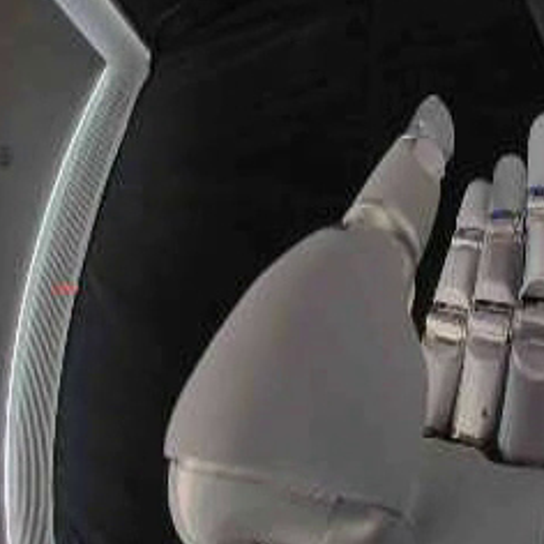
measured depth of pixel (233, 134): 99.5 cm.
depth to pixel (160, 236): 102.3 cm.
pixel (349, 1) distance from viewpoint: 96.6 cm.
